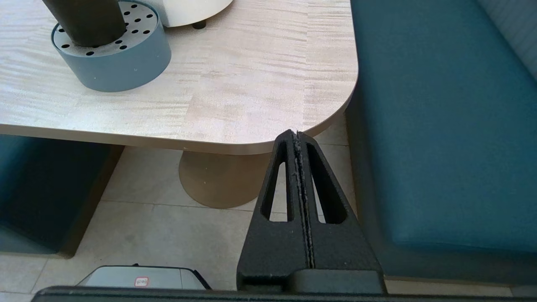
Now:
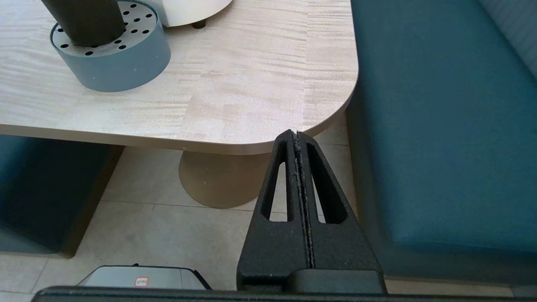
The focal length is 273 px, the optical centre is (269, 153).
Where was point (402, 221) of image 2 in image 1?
[402, 221]
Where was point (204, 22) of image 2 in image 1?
[205, 22]
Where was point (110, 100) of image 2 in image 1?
[110, 100]
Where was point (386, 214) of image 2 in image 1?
[385, 214]
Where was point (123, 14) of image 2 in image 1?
[124, 14]
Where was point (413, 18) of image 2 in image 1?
[412, 19]
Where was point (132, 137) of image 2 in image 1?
[133, 137]
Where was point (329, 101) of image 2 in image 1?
[329, 101]
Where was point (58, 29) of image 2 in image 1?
[59, 29]
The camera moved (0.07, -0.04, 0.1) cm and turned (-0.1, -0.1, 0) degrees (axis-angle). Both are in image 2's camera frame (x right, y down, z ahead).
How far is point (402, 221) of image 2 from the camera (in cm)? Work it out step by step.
In image 1: (402, 221)
Lens distortion: small
With the camera's turn undone = (402, 221) rotated by (0.1, 0.1, 0) degrees = (403, 221)
Shift in x = 403 − 402 = 1 px, too small to triangulate
Depth ≈ 52.6 cm
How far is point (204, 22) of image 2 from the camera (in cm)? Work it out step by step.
In image 1: (205, 22)
Lens distortion: small
With the camera's turn undone = (205, 22) rotated by (0.1, 0.1, 0) degrees = (205, 21)
Shift in x = 205 − 204 = 1 px, too small to triangulate
Depth ≈ 39.8 cm
